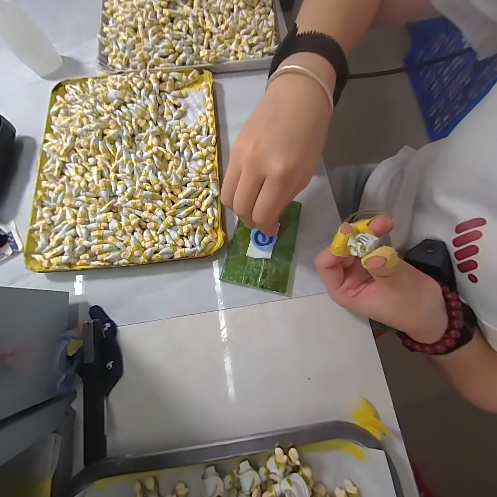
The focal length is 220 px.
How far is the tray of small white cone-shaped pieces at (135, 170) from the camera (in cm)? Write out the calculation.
Edge pixels: (127, 72), (127, 266)
Physical size ~ 21.7 cm
Size in the image = 266 - 72 = 194 px
Distance from the camera = focal length * physical size / size in the image = 220 * 21.7 / 194 = 24.6 cm
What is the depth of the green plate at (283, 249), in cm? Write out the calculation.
Edge pixels: (293, 201), (273, 292)
Physical size ~ 9.9 cm
Size in the image = sqrt((293 - 273)**2 + (292 - 201)**2) = 93 px
Distance from the camera = focal length * physical size / size in the image = 220 * 9.9 / 93 = 23.4 cm
